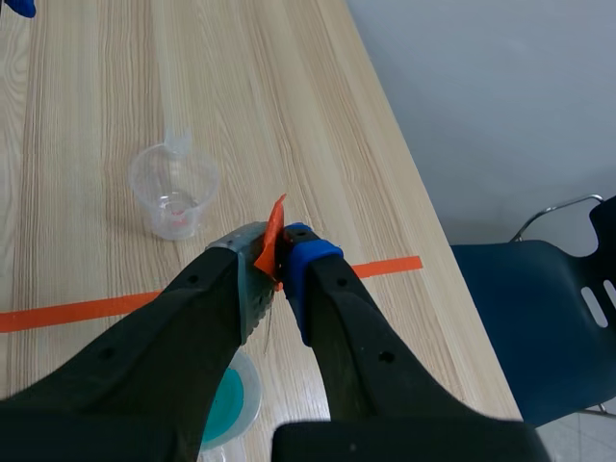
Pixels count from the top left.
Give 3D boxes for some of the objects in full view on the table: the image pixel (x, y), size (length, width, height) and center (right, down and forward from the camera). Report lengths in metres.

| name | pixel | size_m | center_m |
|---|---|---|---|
| clear plastic measuring cup | [173, 183] | [0.155, 0.090, 0.079] | [-0.164, -0.066, 0.457] |

